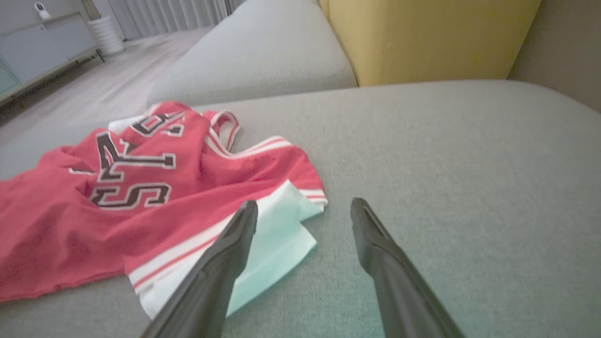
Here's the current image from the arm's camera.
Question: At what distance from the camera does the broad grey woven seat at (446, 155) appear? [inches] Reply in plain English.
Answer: About 9.3 inches from the camera.

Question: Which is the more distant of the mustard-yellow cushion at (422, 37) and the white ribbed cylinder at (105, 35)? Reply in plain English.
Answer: The farther one is the white ribbed cylinder.

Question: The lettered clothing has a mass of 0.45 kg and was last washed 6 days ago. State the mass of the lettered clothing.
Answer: 0.45 kg

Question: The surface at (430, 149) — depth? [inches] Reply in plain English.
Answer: Maybe 9.6 inches.

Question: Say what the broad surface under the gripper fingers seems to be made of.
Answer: It seems to be covered in woven fabric.

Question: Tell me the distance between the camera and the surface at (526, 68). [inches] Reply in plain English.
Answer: Around 17.8 inches.

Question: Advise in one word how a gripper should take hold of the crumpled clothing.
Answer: Pinch

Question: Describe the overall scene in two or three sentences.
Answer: A red garment with white stripes and dark, white-edged lettering lies crumpled on a grey upholstered surface, with pale fabric showing beneath its edge. Two dark gripper fingers reach in from the bottom of the view. A yellow cushion-like block stands at the back, and a pale floor with some furniture is visible at the upper left.

